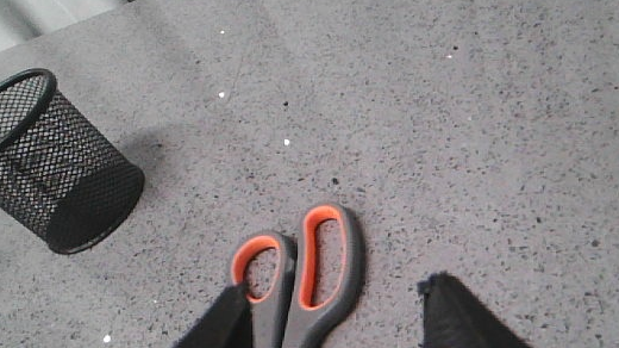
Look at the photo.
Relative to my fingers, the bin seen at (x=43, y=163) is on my left.
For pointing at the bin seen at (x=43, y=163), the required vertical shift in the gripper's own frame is down.
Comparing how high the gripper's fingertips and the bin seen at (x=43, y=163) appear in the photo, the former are lower.
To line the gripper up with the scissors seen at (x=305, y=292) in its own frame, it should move 1.6 cm to the left and 8.8 cm down.
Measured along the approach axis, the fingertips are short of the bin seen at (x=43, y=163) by 24.2 cm.
